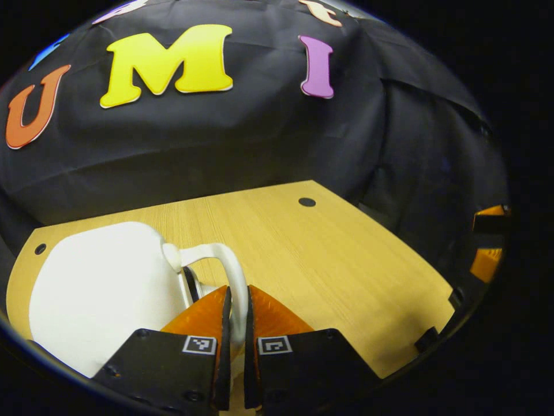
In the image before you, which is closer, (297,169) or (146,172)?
(146,172)

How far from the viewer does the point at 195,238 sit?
36.0 centimetres

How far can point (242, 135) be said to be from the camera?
418mm

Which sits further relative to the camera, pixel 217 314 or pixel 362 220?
pixel 362 220

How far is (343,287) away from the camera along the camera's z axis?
0.965 ft

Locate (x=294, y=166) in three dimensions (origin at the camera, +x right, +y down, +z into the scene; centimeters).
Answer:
(5.6, -14.8, 56.0)

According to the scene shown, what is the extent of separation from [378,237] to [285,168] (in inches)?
13.89

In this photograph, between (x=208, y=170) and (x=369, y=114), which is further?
(x=369, y=114)

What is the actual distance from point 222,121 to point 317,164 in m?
0.36

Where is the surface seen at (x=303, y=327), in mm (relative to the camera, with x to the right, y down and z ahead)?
(18, 72, 79)

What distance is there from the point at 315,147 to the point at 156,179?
48.8 cm

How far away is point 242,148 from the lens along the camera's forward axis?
17.33 inches

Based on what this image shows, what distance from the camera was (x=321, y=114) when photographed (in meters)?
0.50

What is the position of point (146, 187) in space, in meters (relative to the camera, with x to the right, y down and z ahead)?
(-0.310, -0.059, 0.358)

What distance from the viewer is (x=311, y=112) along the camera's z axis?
0.48 meters

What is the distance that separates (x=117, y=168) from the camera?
29.1cm

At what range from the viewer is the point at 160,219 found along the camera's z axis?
15.49 inches

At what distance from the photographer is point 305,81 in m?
0.41

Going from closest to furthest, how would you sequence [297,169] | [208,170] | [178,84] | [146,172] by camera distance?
[178,84] < [146,172] < [208,170] < [297,169]

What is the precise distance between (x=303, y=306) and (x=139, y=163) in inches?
18.39

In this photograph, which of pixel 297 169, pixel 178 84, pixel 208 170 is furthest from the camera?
pixel 297 169

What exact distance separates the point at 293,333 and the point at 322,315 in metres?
0.22

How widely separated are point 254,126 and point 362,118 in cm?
46.5
